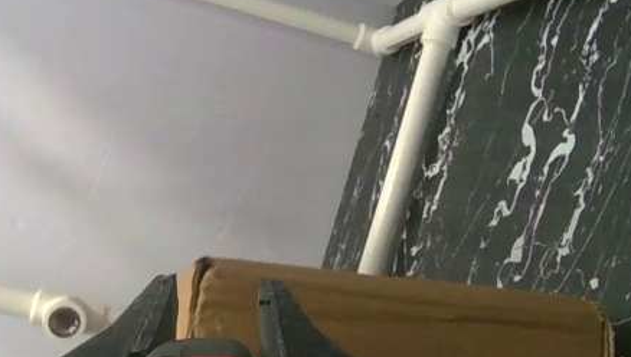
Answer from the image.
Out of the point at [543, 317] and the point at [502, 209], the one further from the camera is the point at [502, 209].
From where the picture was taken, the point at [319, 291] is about twenty-seven centimetres away.
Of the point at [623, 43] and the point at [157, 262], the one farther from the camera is the point at [157, 262].
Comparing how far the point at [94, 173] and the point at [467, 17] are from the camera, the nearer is the point at [467, 17].
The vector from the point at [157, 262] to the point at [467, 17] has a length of fifty-one centimetres.
